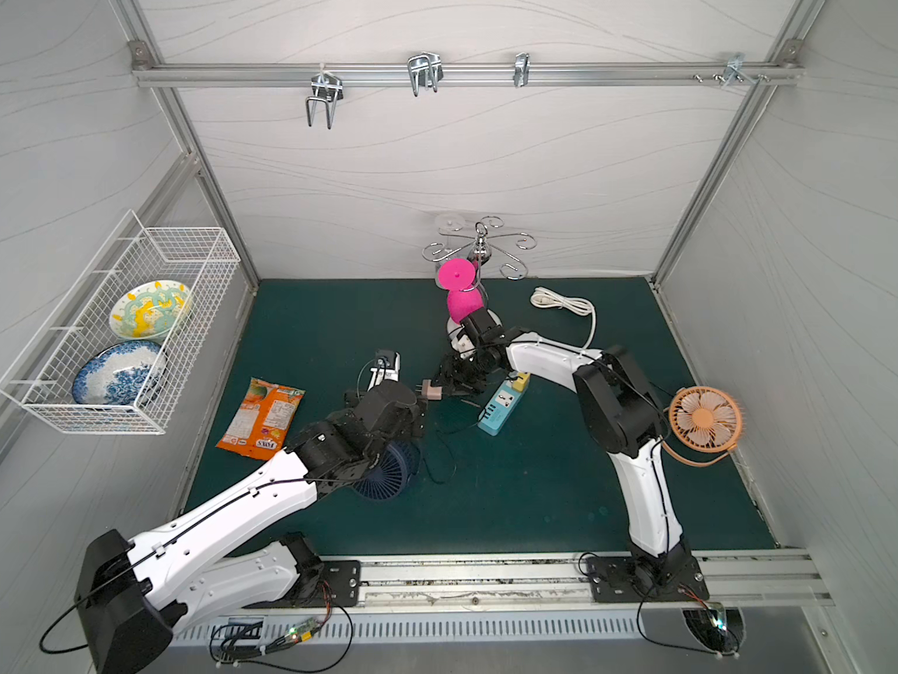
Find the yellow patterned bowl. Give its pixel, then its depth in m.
(148, 310), 0.716 m
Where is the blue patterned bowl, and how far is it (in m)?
(122, 373), 0.642 m
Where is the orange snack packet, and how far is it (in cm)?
(265, 415), 93.5 cm
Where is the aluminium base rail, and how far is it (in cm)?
(390, 582), 76.4 cm
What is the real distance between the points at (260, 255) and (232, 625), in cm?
86.5
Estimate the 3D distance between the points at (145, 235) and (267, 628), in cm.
71.3
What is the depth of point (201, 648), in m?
0.691
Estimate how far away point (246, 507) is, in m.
0.465
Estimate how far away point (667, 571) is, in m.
0.647
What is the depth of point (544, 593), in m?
0.744
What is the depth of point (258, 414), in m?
0.937
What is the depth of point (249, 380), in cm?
100.7
